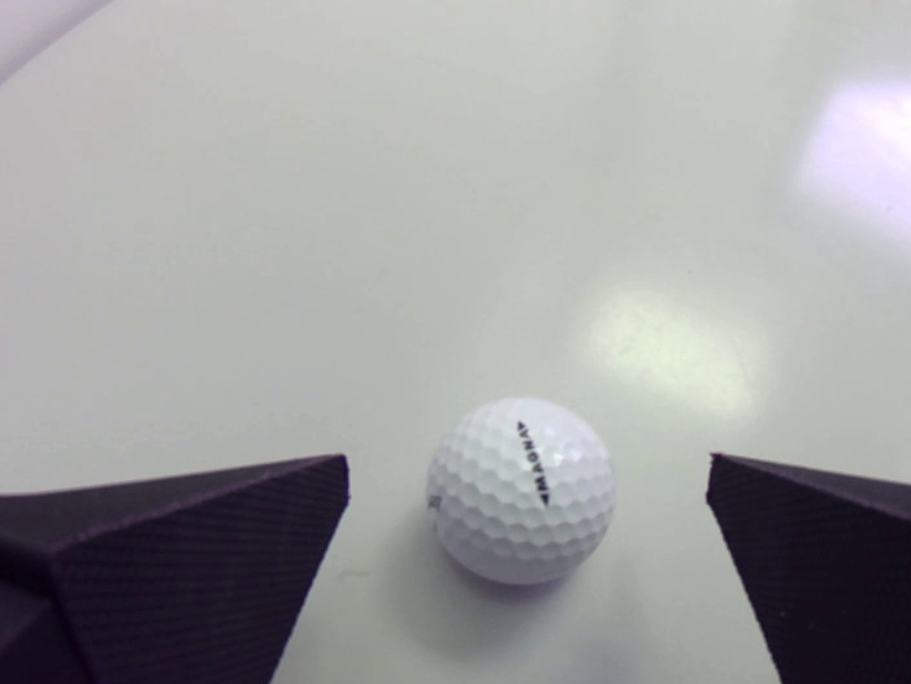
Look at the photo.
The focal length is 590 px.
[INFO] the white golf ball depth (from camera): 114 mm
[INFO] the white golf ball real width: 41 mm
